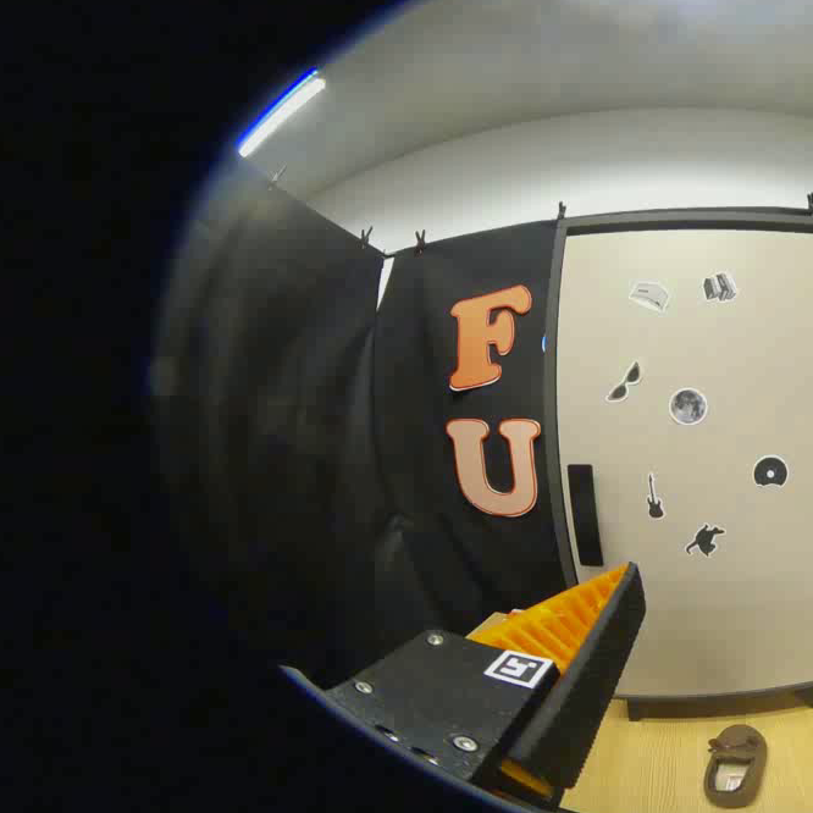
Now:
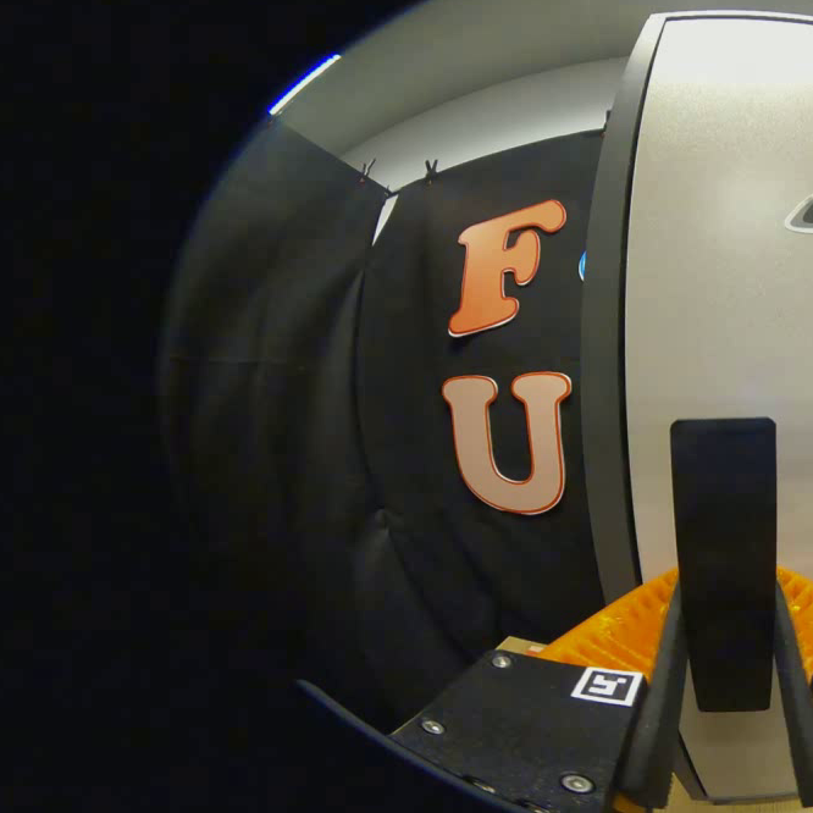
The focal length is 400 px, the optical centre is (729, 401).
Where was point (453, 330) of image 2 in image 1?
[453, 385]
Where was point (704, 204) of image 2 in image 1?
[638, 371]
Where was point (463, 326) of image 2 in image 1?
[460, 383]
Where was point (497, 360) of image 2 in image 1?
[487, 409]
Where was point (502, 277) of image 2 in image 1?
[487, 347]
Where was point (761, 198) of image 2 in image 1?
[666, 366]
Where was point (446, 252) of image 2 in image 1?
[441, 316]
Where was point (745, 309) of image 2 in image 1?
[659, 428]
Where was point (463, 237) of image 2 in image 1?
[454, 310]
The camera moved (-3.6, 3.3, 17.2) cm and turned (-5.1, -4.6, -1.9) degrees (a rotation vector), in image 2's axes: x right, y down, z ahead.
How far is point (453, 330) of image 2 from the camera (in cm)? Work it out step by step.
In image 1: (453, 385)
Lens distortion: too large to triangulate
Depth ~ 62.1 cm
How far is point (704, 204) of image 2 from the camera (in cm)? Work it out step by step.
In image 1: (638, 371)
Lens distortion: too large to triangulate
Depth ~ 14.2 cm
